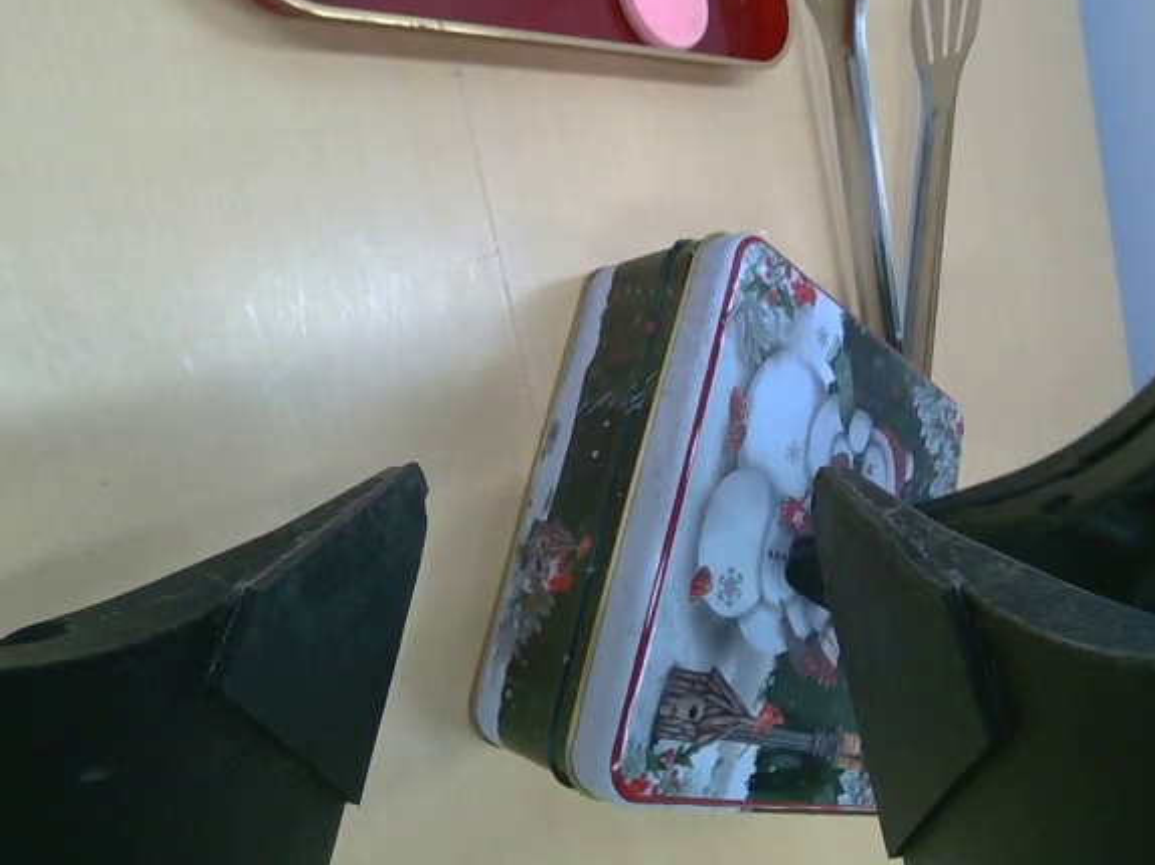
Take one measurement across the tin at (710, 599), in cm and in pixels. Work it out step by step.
Physical size: about 16.2 cm
Edge pixels: (660, 803), (793, 266)
Size in pixels = sqrt((793 - 660)^2 + (803 - 266)^2) = 553 px
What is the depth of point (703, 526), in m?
0.221
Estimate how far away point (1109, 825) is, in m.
0.062
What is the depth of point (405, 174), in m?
0.240
